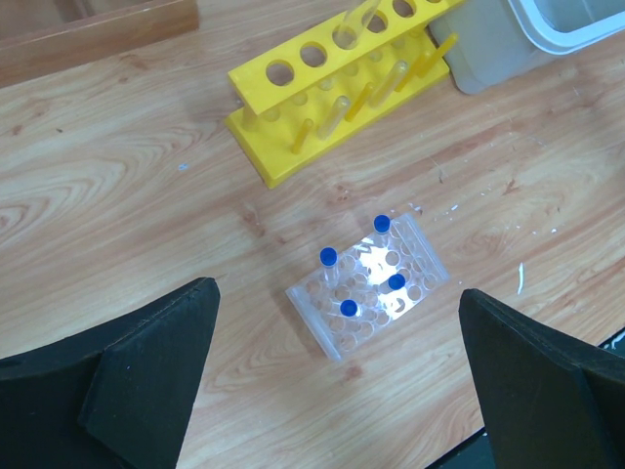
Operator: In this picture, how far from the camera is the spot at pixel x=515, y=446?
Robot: 4 in
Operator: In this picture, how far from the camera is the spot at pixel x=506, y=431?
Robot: 4 in
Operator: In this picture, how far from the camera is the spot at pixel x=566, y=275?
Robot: 18 in
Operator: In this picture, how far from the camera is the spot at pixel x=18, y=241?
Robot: 14 in
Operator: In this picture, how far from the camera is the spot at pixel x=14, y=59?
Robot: 14 in
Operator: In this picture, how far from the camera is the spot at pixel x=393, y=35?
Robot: 14 in
